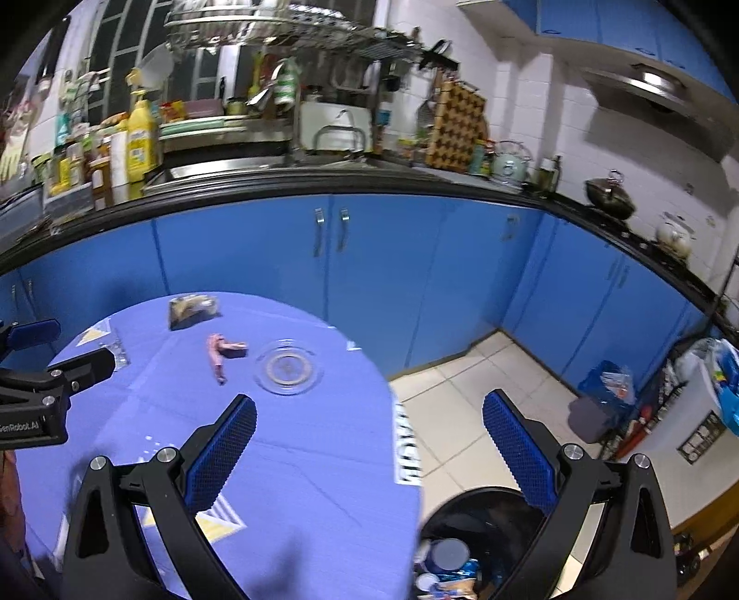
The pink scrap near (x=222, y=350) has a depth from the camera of 34.8 cm.
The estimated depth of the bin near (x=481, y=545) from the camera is 35.4 cm.
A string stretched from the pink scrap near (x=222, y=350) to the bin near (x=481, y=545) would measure 54.7 cm.
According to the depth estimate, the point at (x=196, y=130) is 57.9 cm from the camera.
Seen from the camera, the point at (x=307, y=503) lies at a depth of 21.1 cm.
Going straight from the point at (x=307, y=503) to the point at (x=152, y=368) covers 27.3 cm.
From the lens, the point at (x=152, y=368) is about 29.7 cm away.
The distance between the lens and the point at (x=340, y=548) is 17.8 cm.
